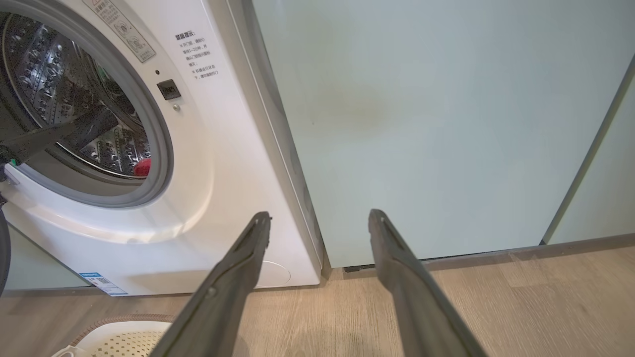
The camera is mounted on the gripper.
Prompt: How far back from the lens is the washing machine at (222, 163)? A rough figure will do.
Response: 14 in.

Prompt: How far back from the lens is the clothes at (142, 166)? A rough figure will do.
Response: 22 in.

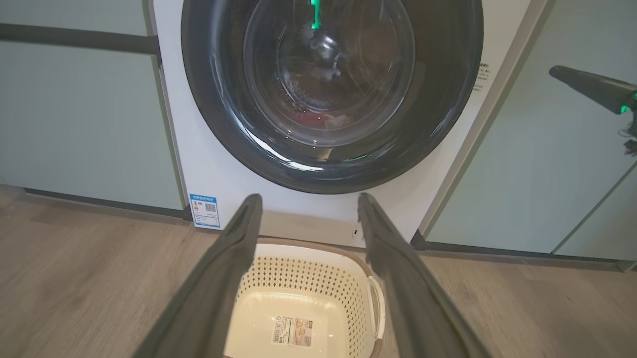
Prompt: How far back from the lens is the white washing machine at (218, 168)? A rough figure will do.
Response: 23 in.

Prompt: How far back from the lens is the washing machine door at (448, 99)? A rough figure will do.
Response: 17 in.

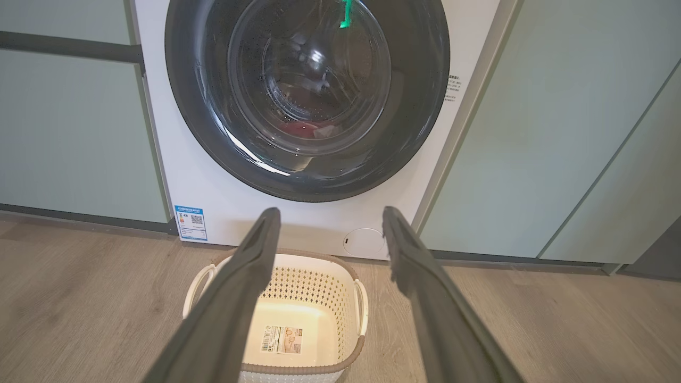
Prompt: How far back from the lens is the white washing machine at (213, 202)? A rough figure will do.
Response: 26 in.

Prompt: How far back from the lens is the cream basket at (348, 276)? A rough figure will do.
Response: 22 in.

